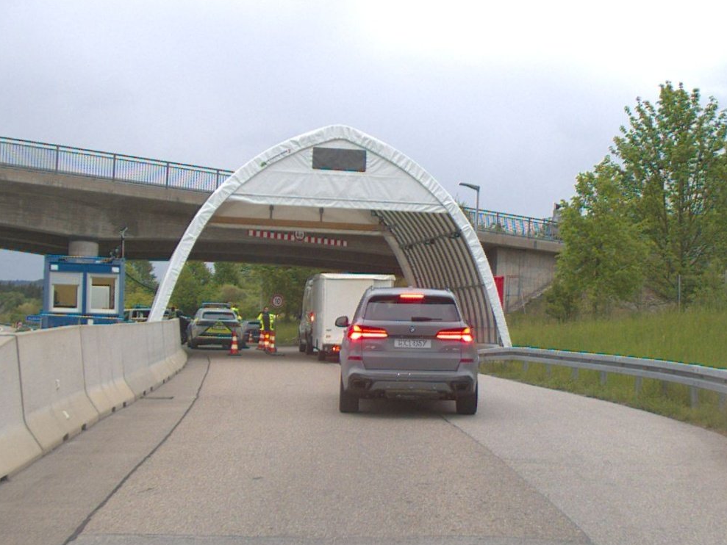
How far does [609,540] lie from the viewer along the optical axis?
799 centimetres

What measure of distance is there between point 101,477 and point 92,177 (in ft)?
144

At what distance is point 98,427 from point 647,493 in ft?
24.6

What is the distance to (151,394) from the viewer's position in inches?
803

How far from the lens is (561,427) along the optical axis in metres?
15.4

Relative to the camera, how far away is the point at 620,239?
45.1 meters

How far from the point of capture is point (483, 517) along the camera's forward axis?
870cm

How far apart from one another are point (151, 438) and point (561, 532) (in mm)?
6666

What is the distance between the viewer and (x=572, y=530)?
27.1 ft

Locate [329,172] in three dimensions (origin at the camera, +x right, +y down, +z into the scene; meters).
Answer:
(-0.99, -2.83, 35.44)

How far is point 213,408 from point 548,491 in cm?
880

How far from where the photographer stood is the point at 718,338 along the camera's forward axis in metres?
24.6

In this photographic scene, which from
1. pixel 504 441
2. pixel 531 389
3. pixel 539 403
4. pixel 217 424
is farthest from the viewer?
pixel 531 389

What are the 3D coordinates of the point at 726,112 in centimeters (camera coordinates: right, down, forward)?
(1578, -662, 5111)

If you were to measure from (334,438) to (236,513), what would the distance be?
4823 millimetres

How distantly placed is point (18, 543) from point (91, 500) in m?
1.72

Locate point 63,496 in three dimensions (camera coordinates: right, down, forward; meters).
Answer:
(-2.37, 1.69, 9.46)

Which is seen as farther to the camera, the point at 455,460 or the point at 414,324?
the point at 414,324

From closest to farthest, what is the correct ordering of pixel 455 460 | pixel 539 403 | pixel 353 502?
pixel 353 502 → pixel 455 460 → pixel 539 403

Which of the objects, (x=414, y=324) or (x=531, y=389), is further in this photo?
(x=531, y=389)

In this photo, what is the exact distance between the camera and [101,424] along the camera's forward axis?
1515 centimetres

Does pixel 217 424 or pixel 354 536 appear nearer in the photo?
pixel 354 536

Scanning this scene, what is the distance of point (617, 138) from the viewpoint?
5388cm
